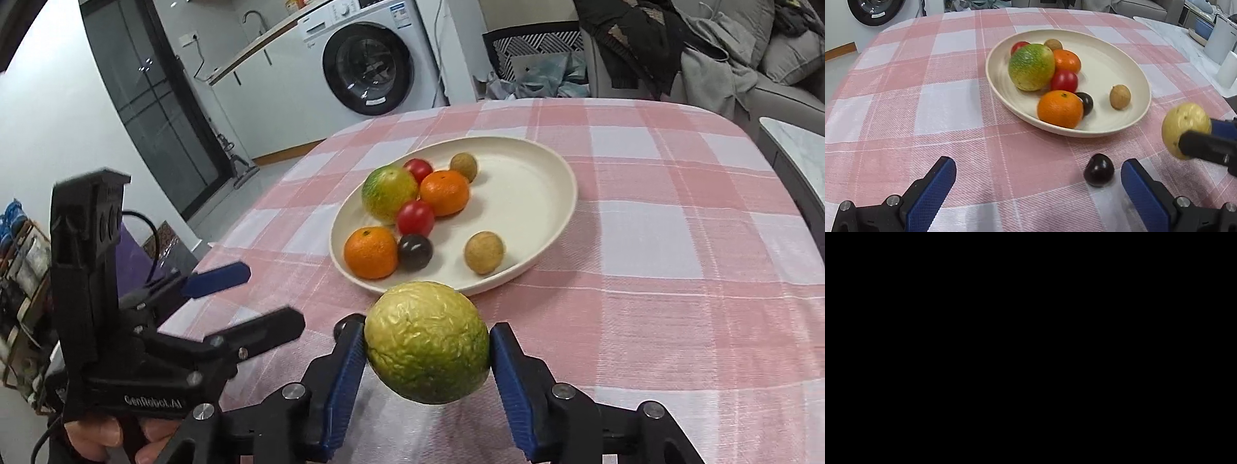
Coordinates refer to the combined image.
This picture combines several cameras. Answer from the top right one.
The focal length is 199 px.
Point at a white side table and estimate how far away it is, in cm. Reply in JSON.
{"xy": [1205, 53], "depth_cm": 69.2}
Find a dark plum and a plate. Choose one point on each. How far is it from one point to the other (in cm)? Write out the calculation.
Dark plum: at (1085, 103), depth ≈ 18.8 cm
Plate: at (1108, 66), depth ≈ 27.3 cm
Difference across the image ≈ 7.6 cm
Depth difference = 27.3 - 18.8 = 8.5 cm
Total distance = √(difference across the image² + depth difference²) = √(7.6² + 8.5²) = 11.4 cm
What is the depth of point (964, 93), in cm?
21.4
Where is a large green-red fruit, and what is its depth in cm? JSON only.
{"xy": [1031, 67], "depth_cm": 18.7}
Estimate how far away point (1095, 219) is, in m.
0.128
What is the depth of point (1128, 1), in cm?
111.7
